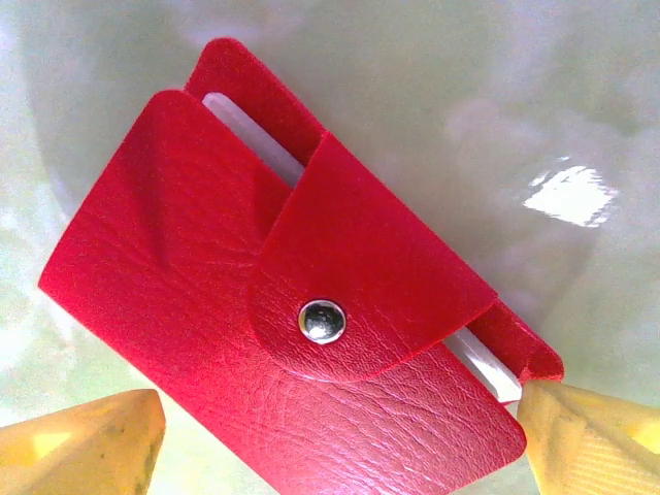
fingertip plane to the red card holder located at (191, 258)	5 millimetres
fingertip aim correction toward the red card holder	Left 31 millimetres and up 35 millimetres
